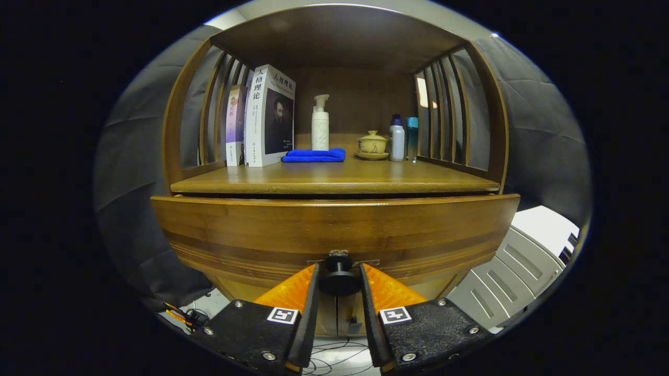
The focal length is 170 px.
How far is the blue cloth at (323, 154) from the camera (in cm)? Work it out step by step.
True size: about 13.5 cm
Edges: (285, 156), (345, 154)
Size in pixels = sqrt((345 - 285)^2 + (156 - 154)^2) = 60 px
Depth = focal length * true size / size in pixels = 170 * 13.5 / 60 = 38.2 cm
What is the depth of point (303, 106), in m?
0.46
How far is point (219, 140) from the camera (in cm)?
29.7
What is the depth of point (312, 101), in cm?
45.2
